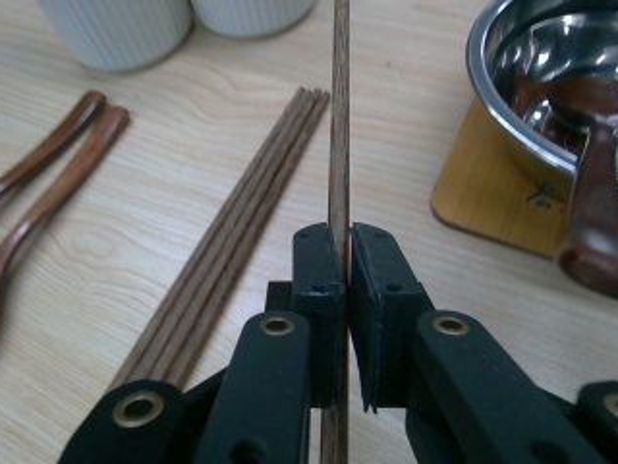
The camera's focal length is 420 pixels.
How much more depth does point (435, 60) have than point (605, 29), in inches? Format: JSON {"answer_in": 1.8}
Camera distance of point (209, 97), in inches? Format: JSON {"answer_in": 9.8}
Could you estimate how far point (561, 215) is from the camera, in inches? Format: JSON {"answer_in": 7.0}
